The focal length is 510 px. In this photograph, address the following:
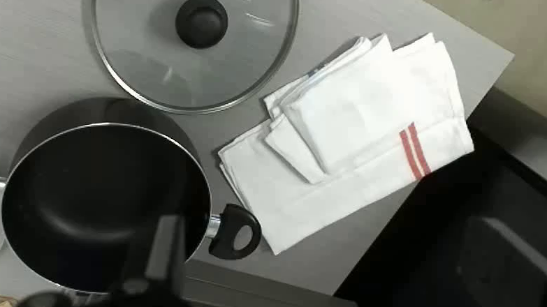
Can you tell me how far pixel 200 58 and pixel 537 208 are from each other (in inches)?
18.13

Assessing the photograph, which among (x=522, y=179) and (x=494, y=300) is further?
(x=522, y=179)

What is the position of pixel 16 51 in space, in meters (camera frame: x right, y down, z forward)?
(-0.292, -0.117, 0.564)

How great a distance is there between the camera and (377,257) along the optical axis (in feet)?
2.962

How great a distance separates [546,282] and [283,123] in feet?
1.856

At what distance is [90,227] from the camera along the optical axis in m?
0.686

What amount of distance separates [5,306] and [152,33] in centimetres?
47.0

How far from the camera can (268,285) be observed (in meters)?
0.832

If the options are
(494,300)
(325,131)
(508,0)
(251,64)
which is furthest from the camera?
(508,0)

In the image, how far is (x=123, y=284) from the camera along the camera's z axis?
0.112m

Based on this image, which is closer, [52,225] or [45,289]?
[52,225]

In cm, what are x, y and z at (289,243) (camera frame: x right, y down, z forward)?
(2.4, 13.8, 78.7)

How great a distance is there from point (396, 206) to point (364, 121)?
7.66 inches

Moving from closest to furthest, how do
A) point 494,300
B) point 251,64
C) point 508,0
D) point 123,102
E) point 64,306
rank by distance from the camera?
point 64,306 < point 494,300 < point 123,102 < point 251,64 < point 508,0

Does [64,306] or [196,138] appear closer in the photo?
[64,306]

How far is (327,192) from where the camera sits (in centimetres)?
76.4

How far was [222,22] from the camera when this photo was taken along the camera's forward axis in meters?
0.563

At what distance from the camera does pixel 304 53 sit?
665 millimetres

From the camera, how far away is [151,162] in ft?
2.190

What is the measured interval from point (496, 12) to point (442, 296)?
1.079 metres

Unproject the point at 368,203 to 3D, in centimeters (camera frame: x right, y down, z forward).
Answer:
(14.1, 7.6, 78.5)

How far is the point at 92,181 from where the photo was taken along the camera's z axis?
65.7 centimetres

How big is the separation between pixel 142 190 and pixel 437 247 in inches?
17.74
